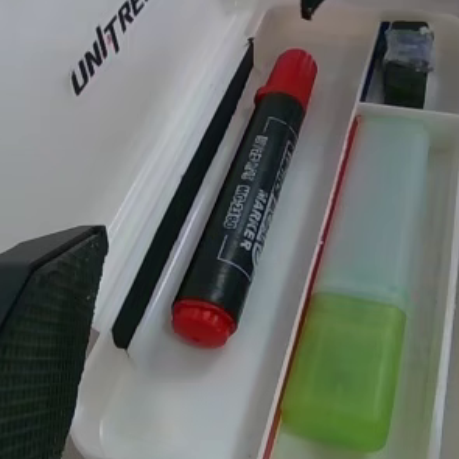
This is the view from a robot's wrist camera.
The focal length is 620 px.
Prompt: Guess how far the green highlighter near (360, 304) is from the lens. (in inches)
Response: Somewhere near 6.8 in.

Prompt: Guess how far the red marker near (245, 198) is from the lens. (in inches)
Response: Somewhere near 7.5 in.

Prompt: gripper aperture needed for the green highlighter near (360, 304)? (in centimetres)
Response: Maybe 2.7 cm.

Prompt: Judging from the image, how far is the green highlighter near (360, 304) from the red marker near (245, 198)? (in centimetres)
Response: My estimate is 4.8 cm.

